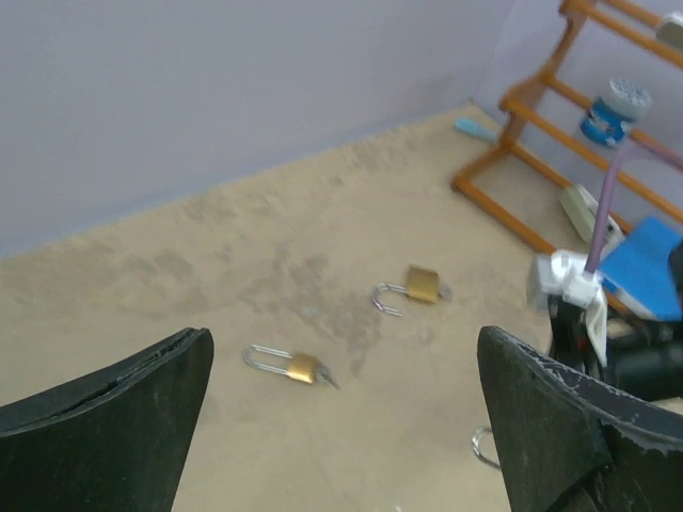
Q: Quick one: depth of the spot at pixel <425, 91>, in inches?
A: The depth is 32.3 inches.
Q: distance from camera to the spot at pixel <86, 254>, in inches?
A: Around 22.0 inches.
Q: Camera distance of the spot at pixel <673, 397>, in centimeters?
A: 31.4 centimeters.
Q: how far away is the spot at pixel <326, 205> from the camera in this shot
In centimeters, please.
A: Depth: 67.8 centimeters.
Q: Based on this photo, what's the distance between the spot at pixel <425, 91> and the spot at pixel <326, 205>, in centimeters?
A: About 31.6 centimeters, straight-line.
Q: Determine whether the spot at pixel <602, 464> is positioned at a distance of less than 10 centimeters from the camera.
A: yes
